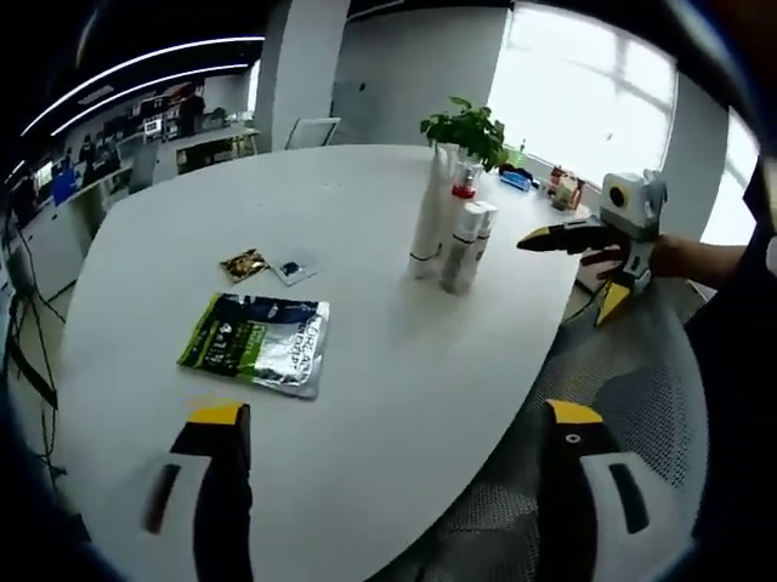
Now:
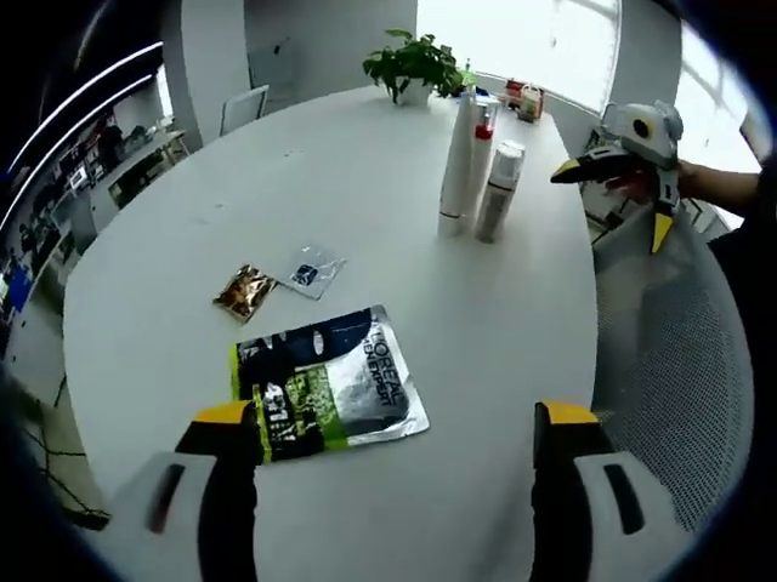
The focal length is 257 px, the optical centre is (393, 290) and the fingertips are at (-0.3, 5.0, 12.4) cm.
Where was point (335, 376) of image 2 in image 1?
[269, 335]
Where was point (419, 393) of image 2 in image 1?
[321, 371]
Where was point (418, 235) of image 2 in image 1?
[393, 270]
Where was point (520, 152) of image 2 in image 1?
[485, 211]
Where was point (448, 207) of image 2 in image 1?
[417, 251]
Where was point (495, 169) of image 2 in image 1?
[460, 223]
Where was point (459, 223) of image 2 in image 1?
[427, 268]
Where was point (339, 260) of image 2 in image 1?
[320, 267]
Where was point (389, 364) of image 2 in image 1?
[311, 343]
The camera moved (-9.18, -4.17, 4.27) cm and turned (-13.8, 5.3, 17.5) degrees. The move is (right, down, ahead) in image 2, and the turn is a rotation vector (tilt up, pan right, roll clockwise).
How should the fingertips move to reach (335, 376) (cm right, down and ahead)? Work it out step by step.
Same point in image 1: (269, 335)
Lens distortion: too large to triangulate
Depth by eye ≈ 19.9 cm
Right of the camera ≈ -4.8 cm
Down from the camera ≈ 7.1 cm
Offset = (right, down, depth) - fingertips = (-4.8, 7.1, 19.9) - (-0.3, 5.0, 12.4) = (-4.5, 2.1, 7.5) cm
If I closed now, would that point be between the fingertips? no
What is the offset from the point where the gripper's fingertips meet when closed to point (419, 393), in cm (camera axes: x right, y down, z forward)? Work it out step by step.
Same point in image 1: (321, 371)
Lens distortion: small
Corrected for the turn = (321, 371) rotated by (13.8, -5.3, -17.5) degrees = (318, 329)
Parallax in x = 318 - 419 = -101 px
Pixels from centre = 318 - 393 = -75 px
Depth = (focal length · move right - pixels from centre · move ahead) / parallax = (257 · (-9.18) - (-75) · 4.27) / (-101) = (-2359.26 - (-320.25)) / (-101) = -2039.01 / (-101) = 20.2 cm
Right of the camera ≈ 2.2 cm
Down from the camera ≈ 8.6 cm
Offset = (right, down, depth) - fingertips = (2.2, 8.6, 20.2) - (-0.3, 5.0, 12.4) = (2.5, 3.6, 7.8) cm
If I closed now, would that point be between the fingertips? no
